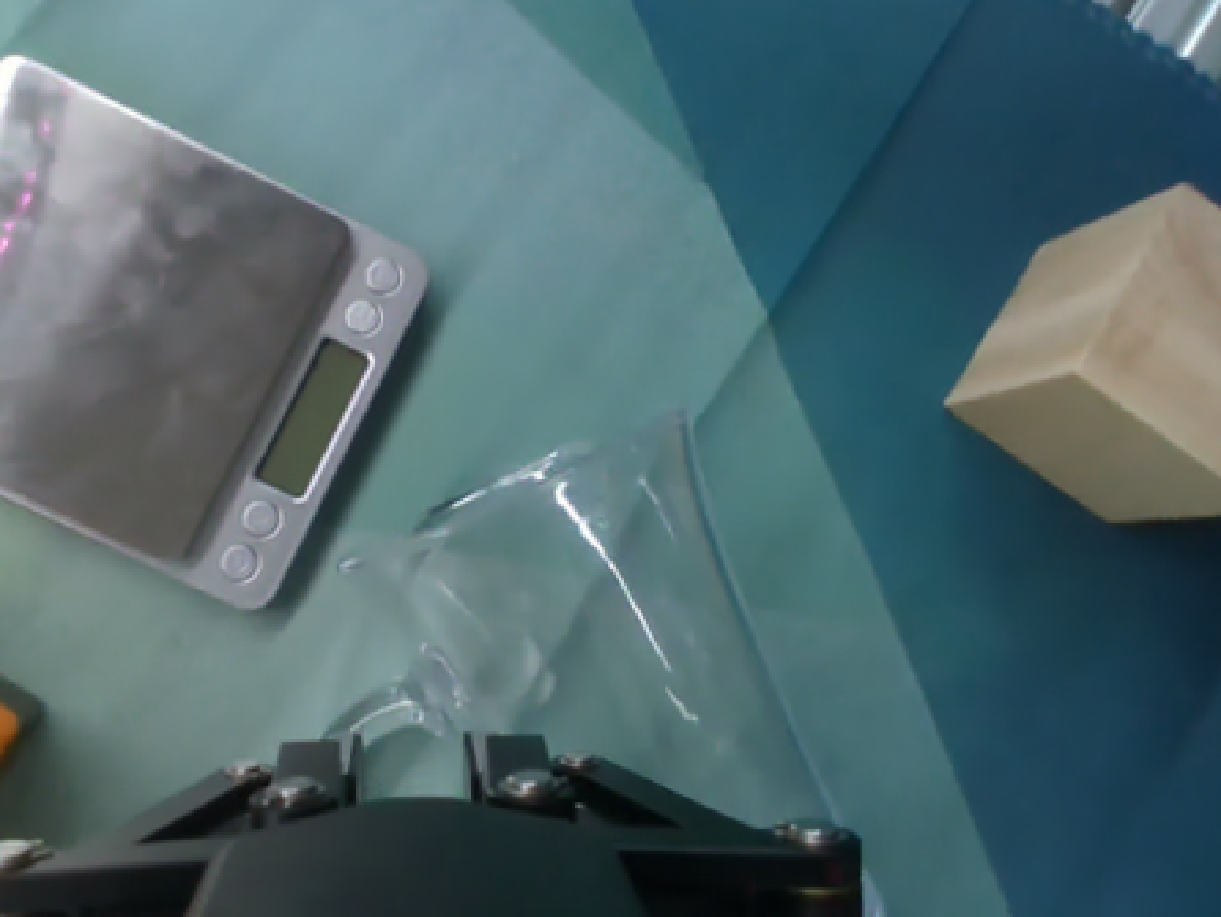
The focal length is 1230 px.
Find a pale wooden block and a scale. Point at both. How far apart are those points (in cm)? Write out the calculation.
Pale wooden block: at (1129, 384), depth ≈ 29.7 cm
Scale: at (132, 318), depth ≈ 31.4 cm
Gap in the image plane ≈ 24.3 cm
Depth gap = 31.4 - 29.7 = 1.7 cm
Total distance = sqrt(gap in the image plane^2 + depth gap^2) = sqrt(24.3^2 + 1.7^2) = 24.4 cm
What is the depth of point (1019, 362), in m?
0.327
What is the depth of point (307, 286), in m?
0.323
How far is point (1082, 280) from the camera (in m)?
0.323
